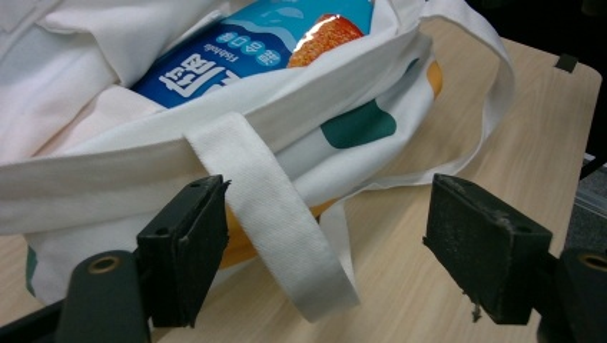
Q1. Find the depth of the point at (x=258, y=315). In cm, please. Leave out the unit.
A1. 18.9

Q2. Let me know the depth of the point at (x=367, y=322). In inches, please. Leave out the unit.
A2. 7.5

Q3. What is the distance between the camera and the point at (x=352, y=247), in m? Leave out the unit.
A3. 0.223

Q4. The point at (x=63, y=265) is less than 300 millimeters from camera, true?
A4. yes

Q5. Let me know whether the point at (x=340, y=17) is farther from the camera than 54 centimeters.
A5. no

